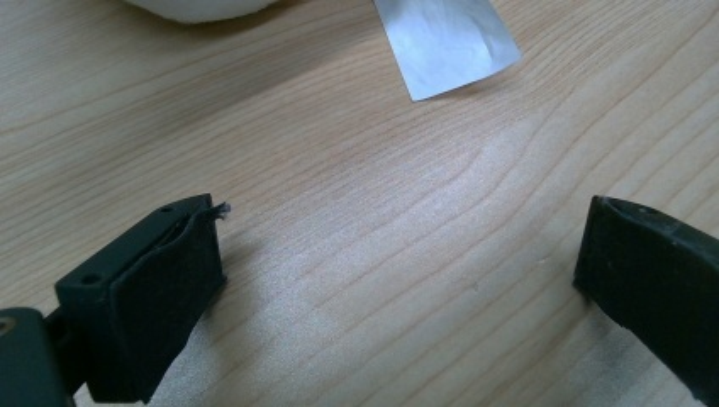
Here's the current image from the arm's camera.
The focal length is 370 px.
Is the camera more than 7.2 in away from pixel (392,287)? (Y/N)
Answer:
N
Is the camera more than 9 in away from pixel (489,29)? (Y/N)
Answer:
N
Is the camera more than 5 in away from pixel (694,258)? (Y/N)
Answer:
N
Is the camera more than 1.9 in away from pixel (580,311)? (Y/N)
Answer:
Y
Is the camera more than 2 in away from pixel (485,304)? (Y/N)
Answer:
Y
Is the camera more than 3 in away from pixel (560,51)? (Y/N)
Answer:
Y
